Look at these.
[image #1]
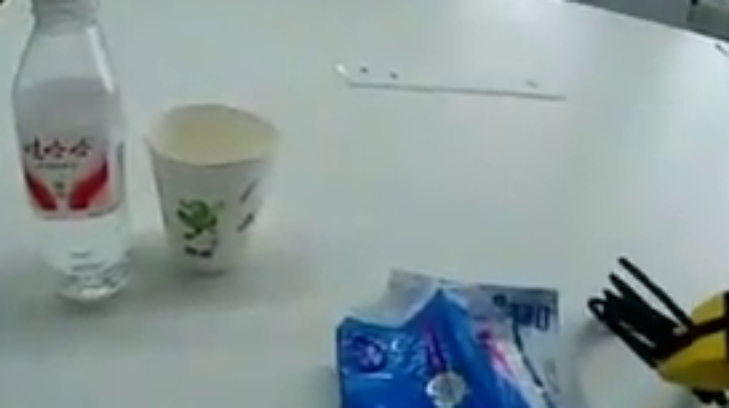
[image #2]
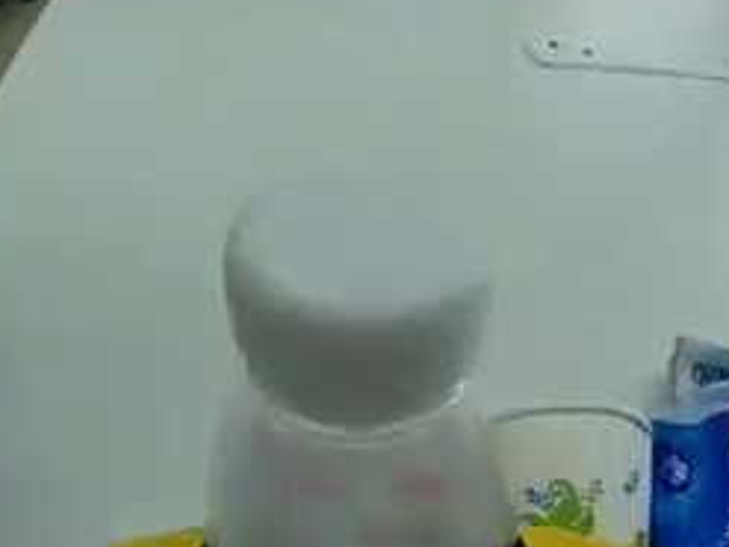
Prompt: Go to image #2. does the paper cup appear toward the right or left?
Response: Right

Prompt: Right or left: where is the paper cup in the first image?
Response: Left

